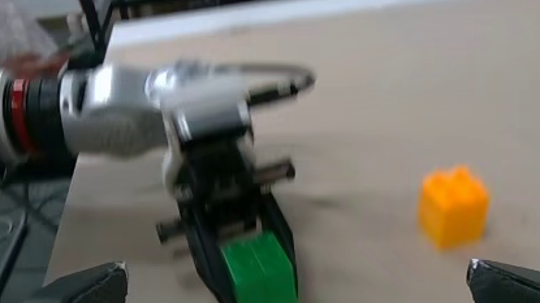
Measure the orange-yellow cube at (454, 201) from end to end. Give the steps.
Real span: about 4.8 cm
Edges: (454, 169), (454, 245)
Span in pixels = 245 - 169 = 76 px
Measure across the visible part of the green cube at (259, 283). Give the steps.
Real span: about 3.2 cm
Edges: (234, 291), (293, 275)
Span in pixels = sqrt((293 - 234)^2 + (291 - 275)^2) = 61 px
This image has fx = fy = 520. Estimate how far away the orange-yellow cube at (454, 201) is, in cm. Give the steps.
Distance from the camera = focal length * real span / span in pixels = 520 * 4.8 / 76 = 32.8 cm
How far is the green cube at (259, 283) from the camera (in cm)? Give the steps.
Distance from the camera = focal length * real span / span in pixels = 520 * 3.2 / 61 = 27.3 cm
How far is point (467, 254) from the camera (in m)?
0.32
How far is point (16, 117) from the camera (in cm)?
36.3
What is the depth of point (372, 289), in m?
0.31
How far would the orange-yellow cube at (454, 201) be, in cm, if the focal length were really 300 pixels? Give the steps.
Distance from the camera = focal length * real span / span in pixels = 300 * 4.8 / 76 = 18.9 cm
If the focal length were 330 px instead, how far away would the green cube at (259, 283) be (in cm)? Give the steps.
Distance from the camera = focal length * real span / span in pixels = 330 * 3.2 / 61 = 17.3 cm
